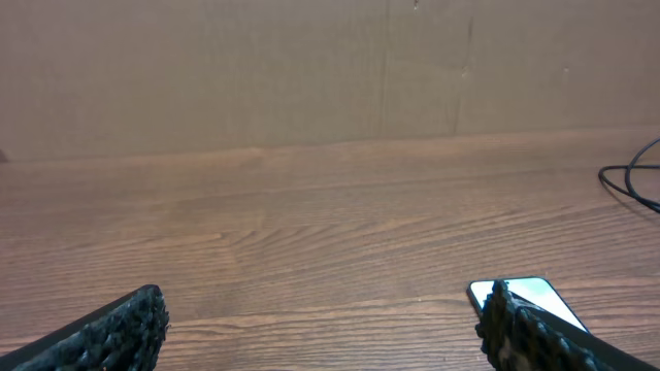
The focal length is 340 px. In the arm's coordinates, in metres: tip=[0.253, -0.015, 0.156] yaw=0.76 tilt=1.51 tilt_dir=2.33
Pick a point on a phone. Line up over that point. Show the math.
Phone: at (541, 295)
Going straight down, the gripper lands: below the picture
Error right in the picture ~ 0.185 m
Error up in the picture ~ 0.140 m
Picture right, in the arm's axes = (cos(yaw), sin(yaw)) = (cos(0.76), sin(0.76)) = (0.725, 0.689)
Picture up, in the arm's axes = (-sin(yaw), cos(yaw)) = (-0.689, 0.725)
Move = error right * picture right + error up * picture up = 0.185 * (0.725, 0.689) + 0.140 * (-0.689, 0.725) = (0.038, 0.229) m
New position = tip + move = (0.253, -0.015) + (0.038, 0.229) = (0.291, 0.214) m
Length of the move = sqrt(0.038**2 + 0.229**2) = 0.232 m
Lined up before the move (within 0.02 m)? 0.232 >= 0.02, so no
